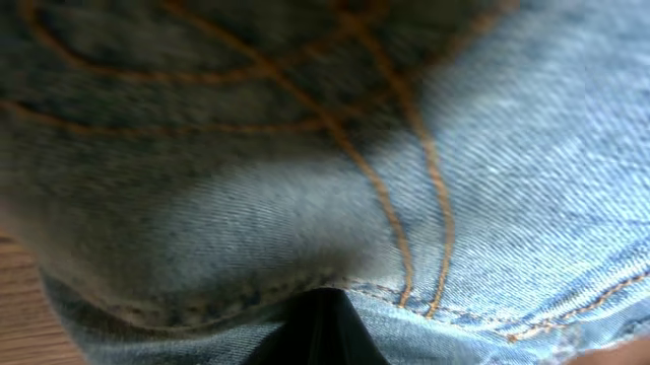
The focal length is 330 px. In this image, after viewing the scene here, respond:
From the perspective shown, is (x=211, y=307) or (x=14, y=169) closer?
(x=14, y=169)

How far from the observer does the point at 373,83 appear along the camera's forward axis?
0.069 metres

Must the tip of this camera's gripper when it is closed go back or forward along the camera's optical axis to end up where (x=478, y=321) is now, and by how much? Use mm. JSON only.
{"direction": "forward", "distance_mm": 27}

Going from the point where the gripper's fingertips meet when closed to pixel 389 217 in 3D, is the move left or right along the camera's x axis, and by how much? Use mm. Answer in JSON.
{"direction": "right", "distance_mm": 17}

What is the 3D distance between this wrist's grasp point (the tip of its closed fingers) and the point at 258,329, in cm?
2.4

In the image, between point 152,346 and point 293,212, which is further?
point 152,346

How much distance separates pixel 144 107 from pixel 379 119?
4.9cm

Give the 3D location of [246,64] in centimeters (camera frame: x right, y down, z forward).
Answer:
(-1.6, -2.3, 6.5)

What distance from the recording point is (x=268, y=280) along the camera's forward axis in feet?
0.305

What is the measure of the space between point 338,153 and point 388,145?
0.012 metres

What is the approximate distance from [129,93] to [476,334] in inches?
5.58

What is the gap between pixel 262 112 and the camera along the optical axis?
0.070 meters

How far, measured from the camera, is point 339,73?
67 mm

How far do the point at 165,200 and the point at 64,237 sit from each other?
29mm

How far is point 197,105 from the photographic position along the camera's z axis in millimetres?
68

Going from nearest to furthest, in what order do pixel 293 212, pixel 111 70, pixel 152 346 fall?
pixel 111 70, pixel 293 212, pixel 152 346

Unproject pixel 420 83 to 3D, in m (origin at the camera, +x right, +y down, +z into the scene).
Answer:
(0.020, -0.021, 0.069)

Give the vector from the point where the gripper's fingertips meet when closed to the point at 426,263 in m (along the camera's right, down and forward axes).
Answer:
(0.030, -0.010, 0.002)

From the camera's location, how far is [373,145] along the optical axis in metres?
0.076

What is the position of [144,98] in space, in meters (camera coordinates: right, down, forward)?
(-0.036, -0.017, 0.066)

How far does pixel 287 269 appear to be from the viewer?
92 mm

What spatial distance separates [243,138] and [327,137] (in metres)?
0.019

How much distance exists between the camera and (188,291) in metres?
0.092

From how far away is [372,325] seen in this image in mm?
113

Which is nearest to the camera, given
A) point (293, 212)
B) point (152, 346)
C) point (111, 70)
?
point (111, 70)

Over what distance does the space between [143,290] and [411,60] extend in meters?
0.089
